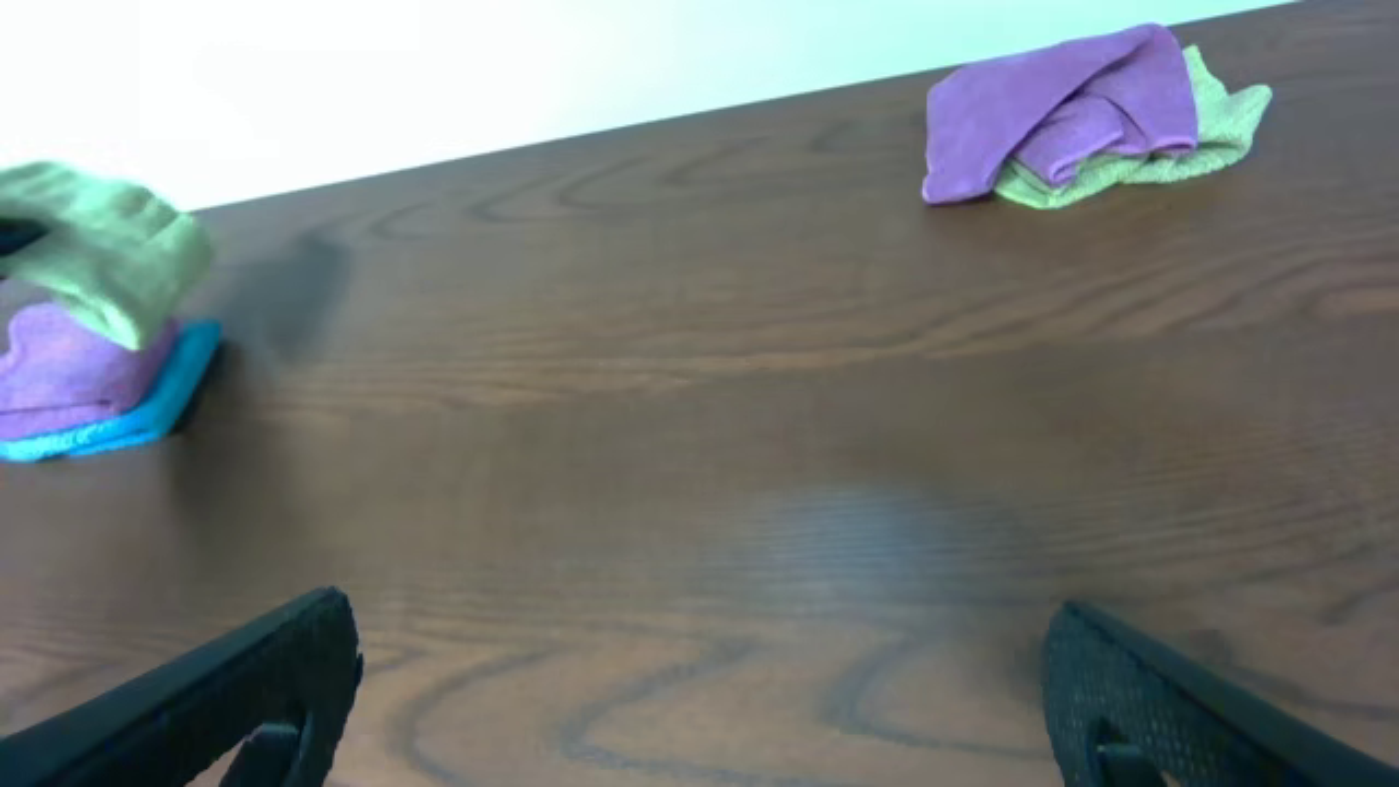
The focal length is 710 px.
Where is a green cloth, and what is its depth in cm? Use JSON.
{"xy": [123, 252], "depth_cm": 46.9}
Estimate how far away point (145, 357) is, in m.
0.593
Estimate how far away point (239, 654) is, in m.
0.073
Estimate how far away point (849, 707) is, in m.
0.340
